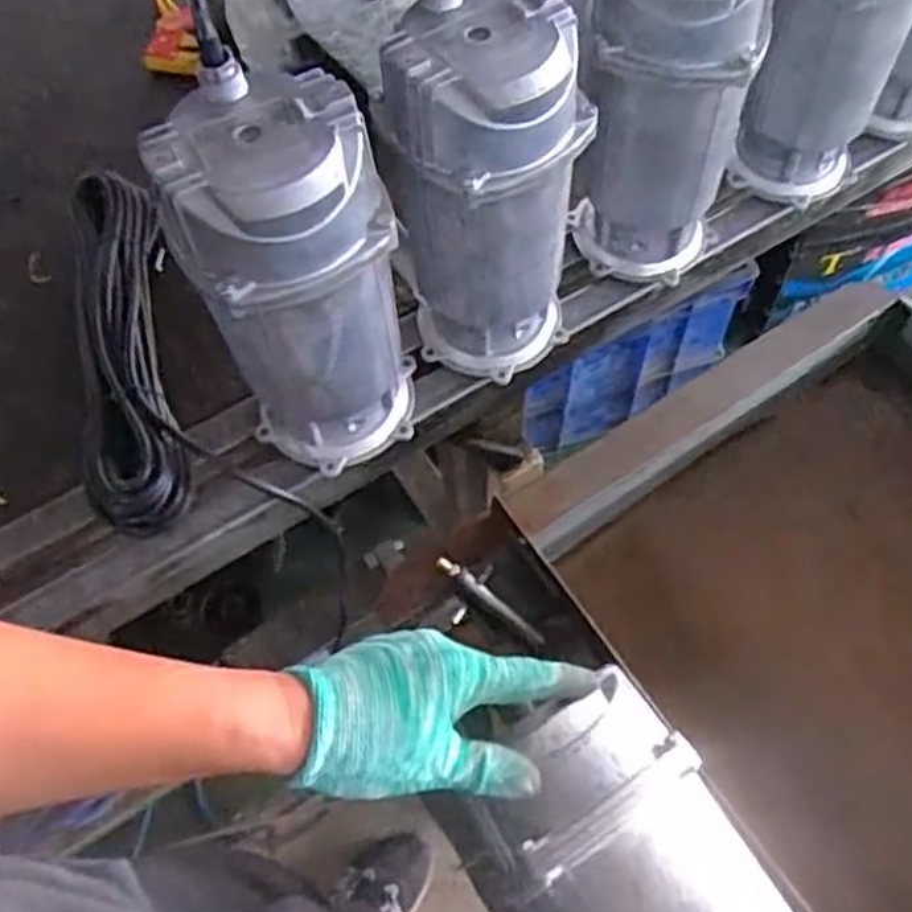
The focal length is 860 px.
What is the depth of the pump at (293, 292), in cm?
59.8
